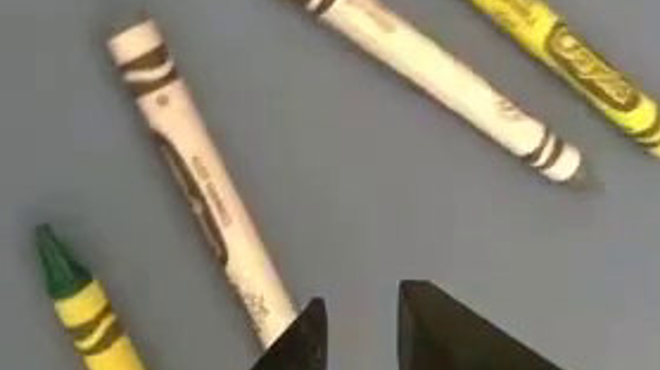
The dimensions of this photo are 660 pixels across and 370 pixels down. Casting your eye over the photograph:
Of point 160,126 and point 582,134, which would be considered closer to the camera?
point 160,126

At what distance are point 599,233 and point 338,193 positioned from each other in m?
0.067

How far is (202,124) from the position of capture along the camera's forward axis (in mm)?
136

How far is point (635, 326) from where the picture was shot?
0.628 ft

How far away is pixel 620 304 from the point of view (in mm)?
188

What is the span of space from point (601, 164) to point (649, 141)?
0.038 ft

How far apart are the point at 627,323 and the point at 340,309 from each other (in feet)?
0.253

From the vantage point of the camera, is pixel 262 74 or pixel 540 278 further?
pixel 540 278

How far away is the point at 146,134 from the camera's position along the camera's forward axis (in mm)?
136

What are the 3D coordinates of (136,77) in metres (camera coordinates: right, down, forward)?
(-0.033, -0.018, 0.128)

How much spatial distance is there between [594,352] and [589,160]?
0.047m

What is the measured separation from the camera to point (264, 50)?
0.143 m

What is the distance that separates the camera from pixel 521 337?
0.178 metres

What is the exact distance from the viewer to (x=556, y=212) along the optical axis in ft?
0.577

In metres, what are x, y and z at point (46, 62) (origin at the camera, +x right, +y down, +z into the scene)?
(-0.048, -0.021, 0.127)

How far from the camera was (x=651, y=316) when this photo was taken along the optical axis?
0.633 ft
